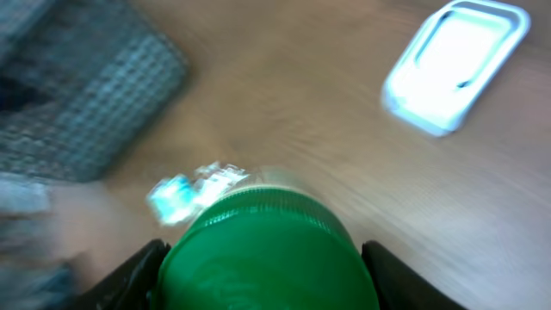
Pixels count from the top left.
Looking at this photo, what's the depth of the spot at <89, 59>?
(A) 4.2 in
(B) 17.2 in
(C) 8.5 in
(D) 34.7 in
B
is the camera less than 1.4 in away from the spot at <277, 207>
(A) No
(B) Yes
A
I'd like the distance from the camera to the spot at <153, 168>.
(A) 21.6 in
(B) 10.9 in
A
